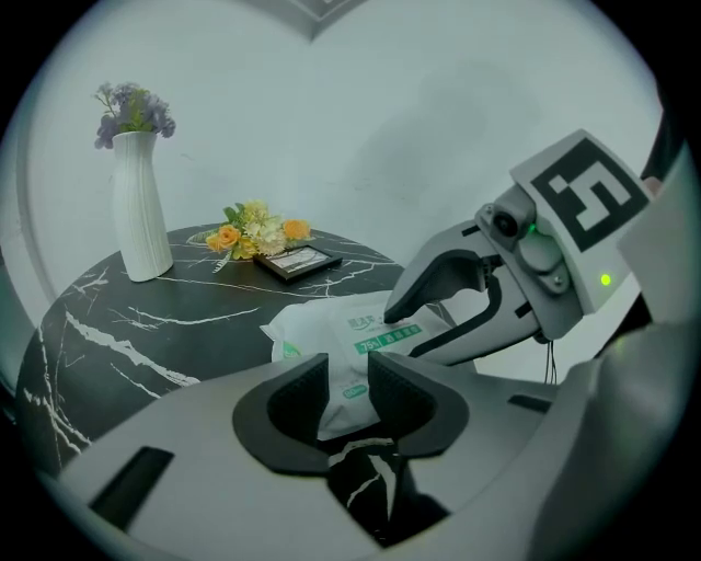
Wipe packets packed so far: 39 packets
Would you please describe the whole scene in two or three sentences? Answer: A dark table with white marble-like veins stands against a pale wall, holding a tall white vase of purple flowers, a bunch of yellow and orange flowers and a small dark-framed item. Near the front is a white packet with green markings, with a second gripper reaching over it from the right. The camera's own gripper jaws are visible at the bottom of the view.
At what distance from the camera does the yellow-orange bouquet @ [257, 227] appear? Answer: Close to 0.265 metres.
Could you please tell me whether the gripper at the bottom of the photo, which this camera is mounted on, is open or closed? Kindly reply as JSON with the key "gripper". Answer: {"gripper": "open"}
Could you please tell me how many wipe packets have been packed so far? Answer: So far, 39 packets have been packed.
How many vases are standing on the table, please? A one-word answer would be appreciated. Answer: One
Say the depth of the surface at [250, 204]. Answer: Somewhere near 0.289 metres.
